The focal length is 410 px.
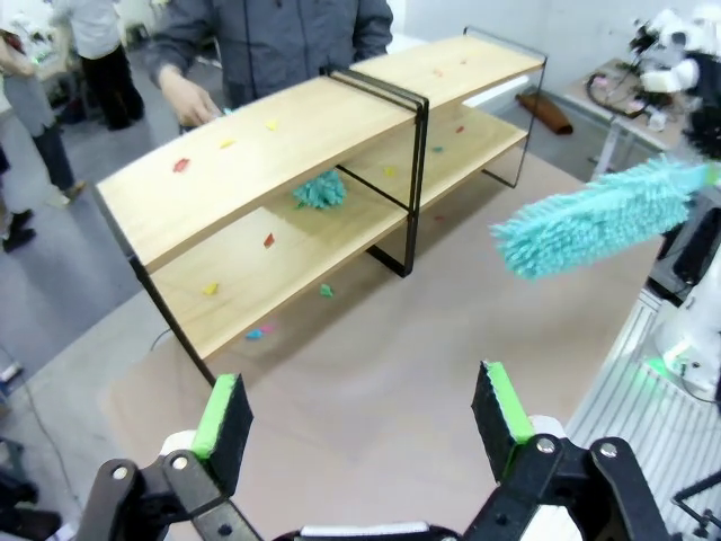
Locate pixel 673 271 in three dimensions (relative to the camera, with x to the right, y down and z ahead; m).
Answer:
(1.634, -0.028, 1.698)

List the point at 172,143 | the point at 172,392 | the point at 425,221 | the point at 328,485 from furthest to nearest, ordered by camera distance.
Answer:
the point at 425,221
the point at 172,392
the point at 328,485
the point at 172,143

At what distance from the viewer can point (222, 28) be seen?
0.781 m

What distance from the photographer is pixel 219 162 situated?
45.7 centimetres

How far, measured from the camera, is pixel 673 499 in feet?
1.607

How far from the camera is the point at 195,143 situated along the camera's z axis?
49.0cm

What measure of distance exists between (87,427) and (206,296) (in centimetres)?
128.2

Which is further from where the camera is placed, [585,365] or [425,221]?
[425,221]

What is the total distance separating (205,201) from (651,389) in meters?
0.954

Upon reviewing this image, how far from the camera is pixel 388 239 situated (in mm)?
846

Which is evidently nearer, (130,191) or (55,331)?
(130,191)

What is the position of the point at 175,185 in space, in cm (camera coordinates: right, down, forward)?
(-21.5, -10.6, 43.4)

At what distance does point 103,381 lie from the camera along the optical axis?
1.439 meters

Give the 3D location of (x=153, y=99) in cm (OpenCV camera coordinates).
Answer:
(-184.5, -157.7, 309.7)

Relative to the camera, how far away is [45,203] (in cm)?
224.1

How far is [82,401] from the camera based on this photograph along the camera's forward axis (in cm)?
137.1

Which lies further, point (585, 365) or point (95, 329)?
point (95, 329)

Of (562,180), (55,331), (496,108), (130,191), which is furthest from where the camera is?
(496,108)

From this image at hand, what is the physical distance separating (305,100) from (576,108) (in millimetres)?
3503

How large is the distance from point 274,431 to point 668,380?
870 mm

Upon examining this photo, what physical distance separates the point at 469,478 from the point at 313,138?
51.8 cm

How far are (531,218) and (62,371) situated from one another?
189.8cm

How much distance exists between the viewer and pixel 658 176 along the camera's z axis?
1.406 feet
